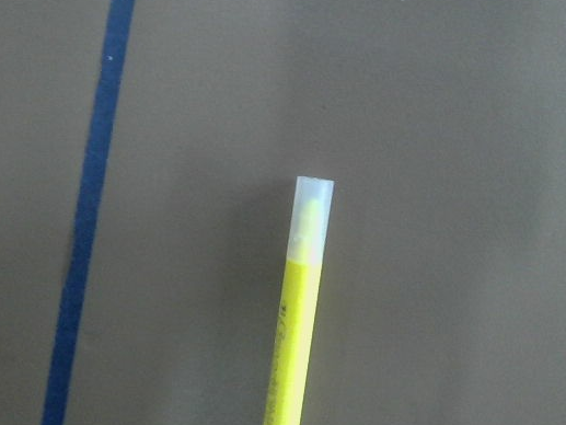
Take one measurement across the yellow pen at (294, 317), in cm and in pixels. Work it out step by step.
Physical size ~ 1.6 cm
Edge pixels: (277, 315), (314, 320)
Size in the image = sqrt((314 - 277)**2 + (320 - 315)**2) = 37 px
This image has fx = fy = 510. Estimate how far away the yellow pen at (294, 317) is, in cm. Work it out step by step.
Depth = focal length * physical size / size in the image = 510 * 1.6 / 37 = 22.1 cm
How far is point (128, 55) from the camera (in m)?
0.217
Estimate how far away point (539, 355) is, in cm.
22.8
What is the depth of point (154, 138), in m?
0.220
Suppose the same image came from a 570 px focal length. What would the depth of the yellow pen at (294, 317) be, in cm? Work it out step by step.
Depth = focal length * physical size / size in the image = 570 * 1.6 / 37 = 24.6 cm
